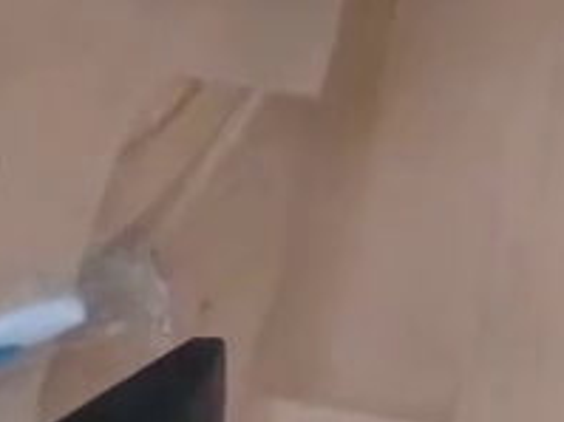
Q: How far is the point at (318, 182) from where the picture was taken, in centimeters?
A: 22.8 cm
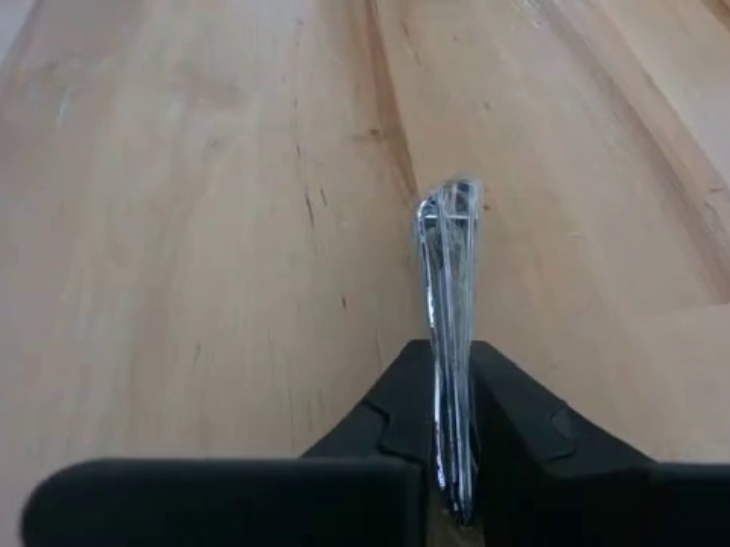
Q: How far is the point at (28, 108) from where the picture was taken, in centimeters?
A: 15.2 cm
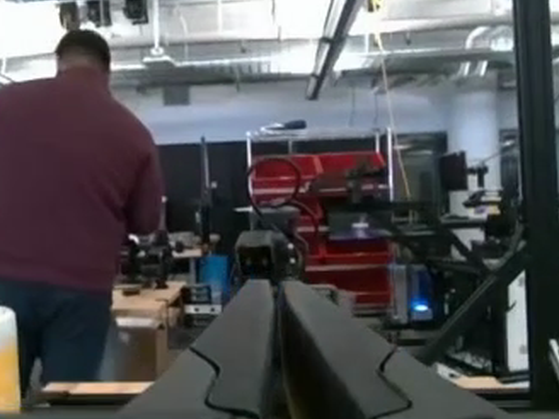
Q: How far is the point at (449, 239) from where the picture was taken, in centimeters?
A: 309.9 cm
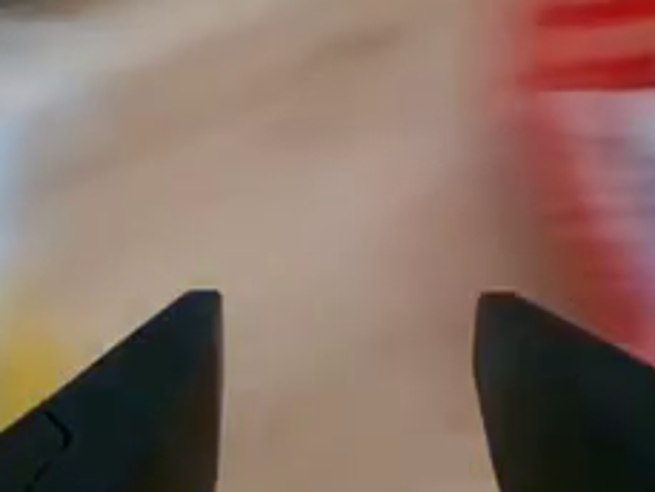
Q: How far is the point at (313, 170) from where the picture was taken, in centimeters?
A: 24.9 cm
